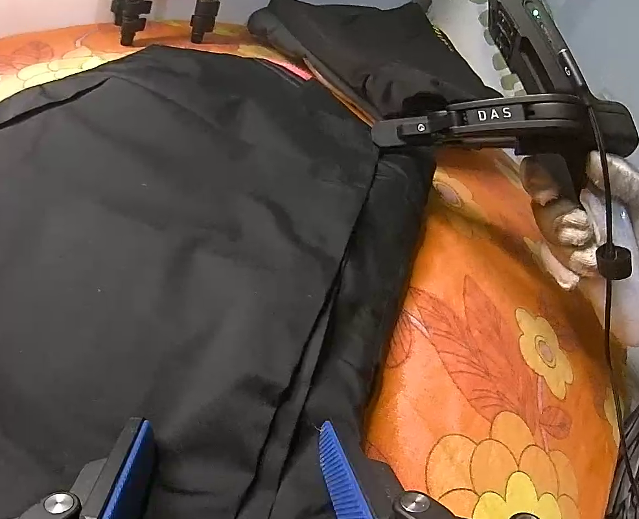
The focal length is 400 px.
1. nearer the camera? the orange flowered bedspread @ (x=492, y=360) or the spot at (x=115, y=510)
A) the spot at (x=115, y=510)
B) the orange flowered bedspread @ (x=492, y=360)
A) the spot at (x=115, y=510)
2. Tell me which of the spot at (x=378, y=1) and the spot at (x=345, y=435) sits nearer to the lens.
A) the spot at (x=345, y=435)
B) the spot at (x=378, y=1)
A) the spot at (x=345, y=435)
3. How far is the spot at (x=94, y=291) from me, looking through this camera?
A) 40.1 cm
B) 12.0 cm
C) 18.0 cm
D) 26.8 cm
B) 12.0 cm
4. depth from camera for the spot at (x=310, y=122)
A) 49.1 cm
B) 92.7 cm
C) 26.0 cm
C) 26.0 cm
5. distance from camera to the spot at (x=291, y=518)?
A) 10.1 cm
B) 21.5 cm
A) 10.1 cm
